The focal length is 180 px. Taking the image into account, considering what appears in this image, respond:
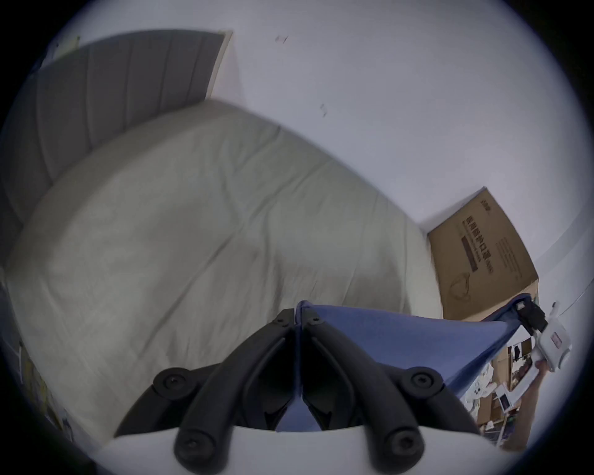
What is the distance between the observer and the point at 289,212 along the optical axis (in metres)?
0.44

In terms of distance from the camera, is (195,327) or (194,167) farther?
(194,167)

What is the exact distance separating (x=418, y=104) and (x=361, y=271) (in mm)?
745

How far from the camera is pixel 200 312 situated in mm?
240

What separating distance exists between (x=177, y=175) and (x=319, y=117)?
0.65 m

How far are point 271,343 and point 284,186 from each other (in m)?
0.46

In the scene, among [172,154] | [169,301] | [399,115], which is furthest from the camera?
[399,115]

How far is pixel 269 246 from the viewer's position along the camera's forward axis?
0.36m

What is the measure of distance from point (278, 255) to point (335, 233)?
0.19 metres

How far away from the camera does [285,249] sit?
1.245 ft

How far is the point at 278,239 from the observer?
1.259 feet

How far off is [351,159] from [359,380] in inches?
35.03

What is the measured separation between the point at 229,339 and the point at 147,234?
9.51 inches

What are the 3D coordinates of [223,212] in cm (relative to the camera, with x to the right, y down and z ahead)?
(-15.8, -5.5, 35.5)

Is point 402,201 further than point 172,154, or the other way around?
point 402,201

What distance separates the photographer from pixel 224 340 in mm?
234

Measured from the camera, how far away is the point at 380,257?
1.740ft

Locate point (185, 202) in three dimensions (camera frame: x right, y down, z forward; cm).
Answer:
(-23.9, -7.6, 32.2)

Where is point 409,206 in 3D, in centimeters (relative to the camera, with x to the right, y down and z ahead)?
(63.8, -18.0, 86.5)

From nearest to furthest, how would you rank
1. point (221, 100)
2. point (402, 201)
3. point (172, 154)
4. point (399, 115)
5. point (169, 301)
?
point (169, 301)
point (172, 154)
point (399, 115)
point (221, 100)
point (402, 201)

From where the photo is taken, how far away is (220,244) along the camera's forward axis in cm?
31.6

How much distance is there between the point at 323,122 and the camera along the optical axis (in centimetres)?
68.5

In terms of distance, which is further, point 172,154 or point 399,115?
point 399,115
